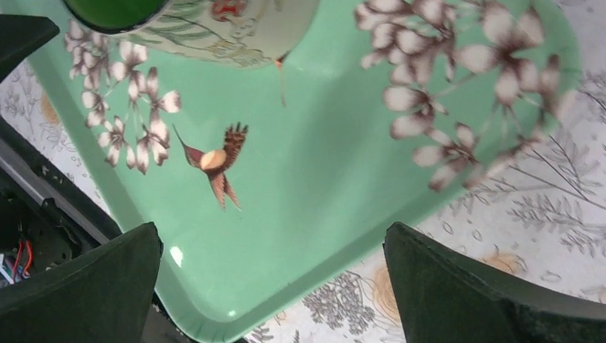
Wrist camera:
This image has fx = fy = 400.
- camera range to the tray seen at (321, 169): 10.0 inches
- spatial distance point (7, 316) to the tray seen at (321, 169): 8.0 inches
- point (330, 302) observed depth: 10.3 inches
